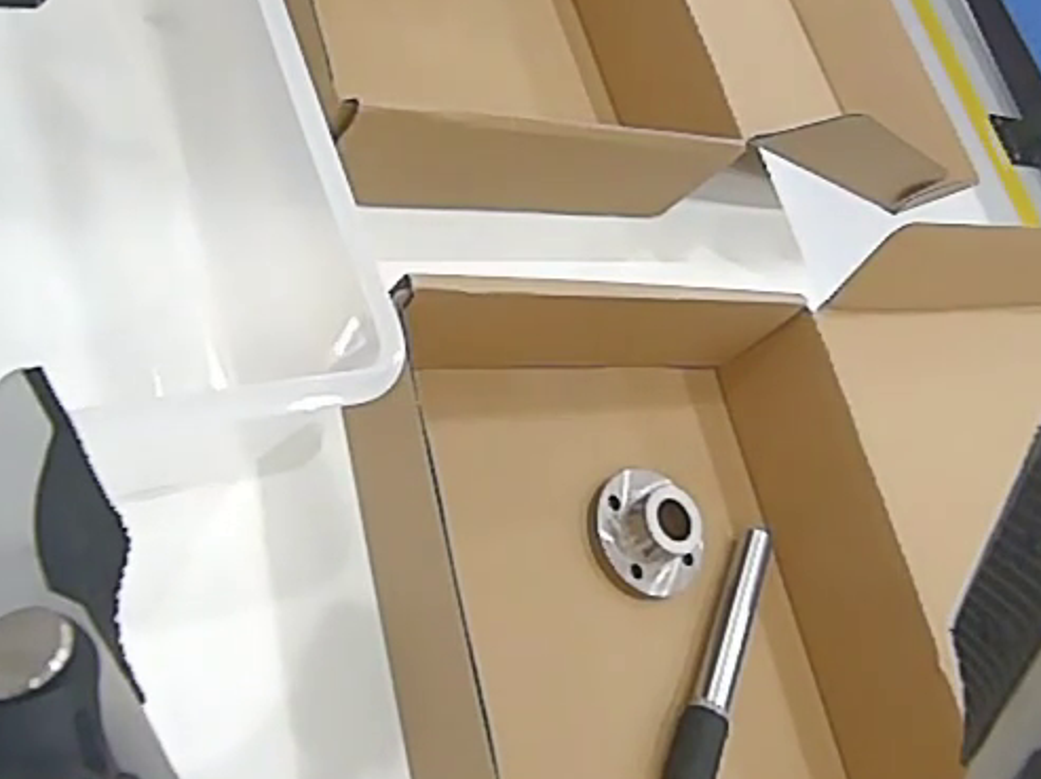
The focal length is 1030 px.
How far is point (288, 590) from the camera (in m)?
0.332
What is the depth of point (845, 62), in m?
0.678
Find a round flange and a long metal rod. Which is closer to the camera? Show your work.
Round flange: pixel (647, 539), depth ≈ 41.3 cm
Long metal rod: pixel (691, 750), depth ≈ 37.1 cm
Compare the depths: 37.1 < 41.3
Closer: long metal rod
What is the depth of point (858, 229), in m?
0.662
